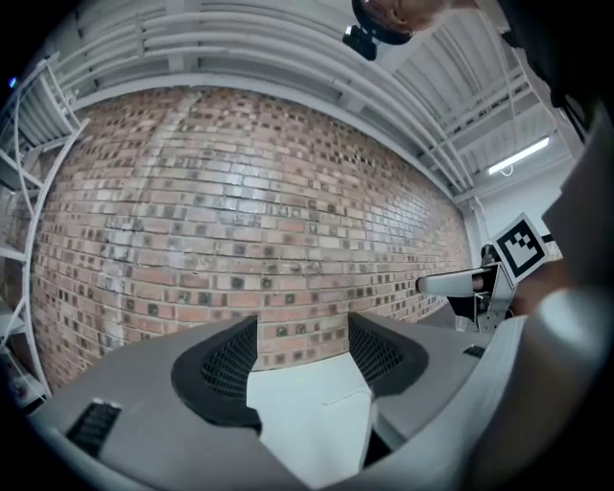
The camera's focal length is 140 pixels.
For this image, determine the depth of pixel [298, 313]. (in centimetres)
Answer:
Roughly 54.5 cm.
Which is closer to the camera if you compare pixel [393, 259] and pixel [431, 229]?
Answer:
Pixel [393, 259].
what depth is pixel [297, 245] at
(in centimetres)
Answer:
Roughly 60.8 cm.
